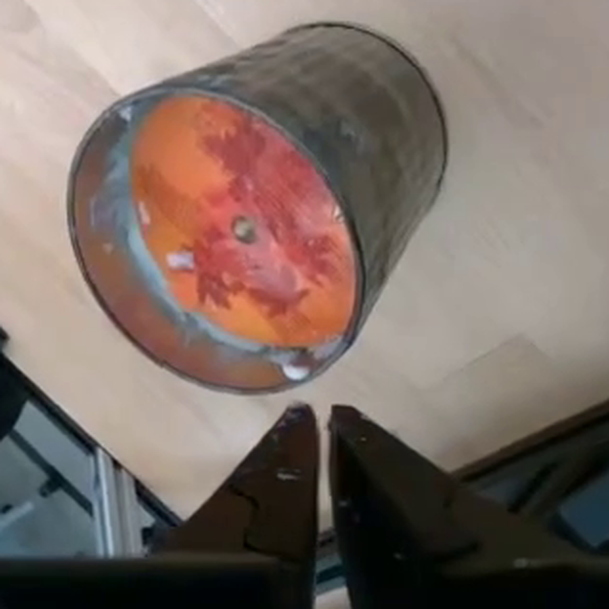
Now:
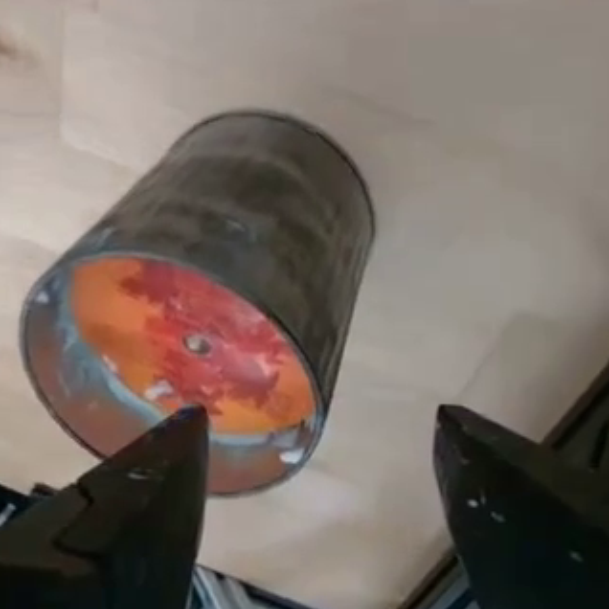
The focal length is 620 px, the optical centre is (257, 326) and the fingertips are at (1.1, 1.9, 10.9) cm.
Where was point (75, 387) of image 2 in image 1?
[100, 222]
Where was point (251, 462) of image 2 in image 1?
[236, 365]
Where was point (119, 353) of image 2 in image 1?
[158, 207]
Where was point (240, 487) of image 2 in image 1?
[218, 382]
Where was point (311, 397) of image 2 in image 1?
[340, 329]
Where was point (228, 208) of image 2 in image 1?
[346, 112]
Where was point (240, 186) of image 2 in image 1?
[360, 97]
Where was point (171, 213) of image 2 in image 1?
[294, 89]
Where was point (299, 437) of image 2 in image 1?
[299, 360]
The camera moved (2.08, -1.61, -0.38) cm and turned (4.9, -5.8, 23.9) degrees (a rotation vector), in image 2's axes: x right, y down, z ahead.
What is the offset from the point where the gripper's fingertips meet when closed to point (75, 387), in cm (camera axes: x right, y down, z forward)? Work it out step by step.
In image 1: (100, 222)
Lens distortion: small
Without the rotation = (100, 222) rotated by (-4.9, 5.8, -23.9) degrees = (148, 334)
Parallax in x = 148 − 75 = 73 px
Pixels from centre = 148 − 257 = -109 px
Depth = (focal length × move right − pixels from centre × move ahead) ÷ parallax = (620 × 2.08 − (-109) × (-0.38)) ÷ 73 = (1289.6 − 41.42) ÷ 73 = 1248.18 ÷ 73 = 17.1 cm
Right of the camera = (x − centre x) × depth ÷ focal length = (75 − 257) × 17.1 ÷ 620 = -5.0 cm
Down from the camera = (y − centre y) × depth ÷ focal length = (387 − 326) × 17.1 ÷ 620 = 1.7 cm
From the fingertips = (right, down, depth) − fingertips = (-5.0, 1.7, 17.1) − (1.1, 1.9, 10.9) = (-6.1, -0.2, 6.2) cm
Between the fingers? no
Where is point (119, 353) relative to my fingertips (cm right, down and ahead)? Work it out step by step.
In image 1: (158, 207)
Lens distortion: small
Without the rotation = (158, 207) rotated by (-4.9, 5.8, -23.9) degrees = (193, 297)
Parallax in x = 193 − 119 = 74 px
Pixels from centre = 193 − 257 = -64 px
Depth = (focal length × move right − pixels from centre × move ahead) ÷ parallax = (620 × 2.08 − (-64) × (-0.38)) ÷ 74 = (1289.6 − 24.32) ÷ 74 = 1265.28 ÷ 74 = 17.1 cm
Right of the camera = (x − centre x) × depth ÷ focal length = (119 − 257) × 17.1 ÷ 620 = -3.8 cm
Down from the camera = (y − centre y) × depth ÷ focal length = (353 − 326) × 17.1 ÷ 620 = 0.7 cm
From the fingertips = (right, down, depth) − fingertips = (-3.8, 0.7, 17.1) − (1.1, 1.9, 10.9) = (-4.9, -1.2, 6.2) cm
Between the fingers? no
